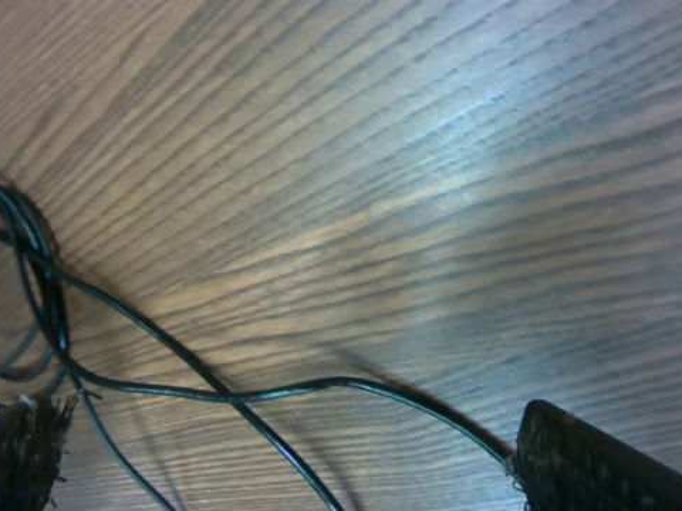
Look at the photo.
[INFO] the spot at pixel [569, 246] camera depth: 170mm
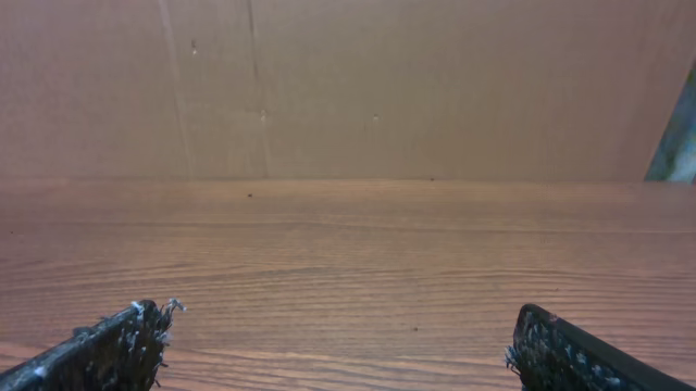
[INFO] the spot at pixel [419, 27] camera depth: 531mm
